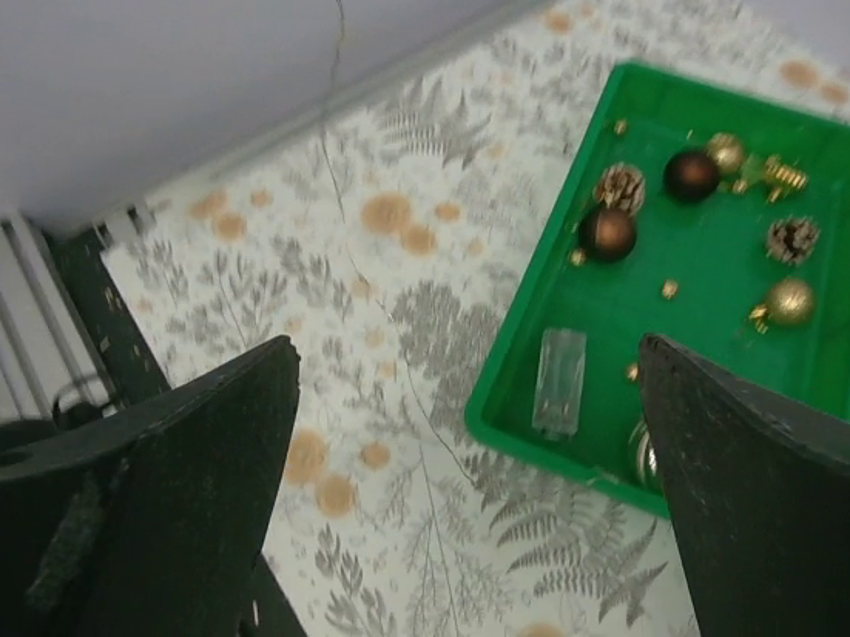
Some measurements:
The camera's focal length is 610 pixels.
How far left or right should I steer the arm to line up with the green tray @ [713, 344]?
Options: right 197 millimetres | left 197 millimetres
right 197 millimetres
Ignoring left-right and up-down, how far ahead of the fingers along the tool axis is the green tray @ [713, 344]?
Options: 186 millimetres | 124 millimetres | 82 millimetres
186 millimetres
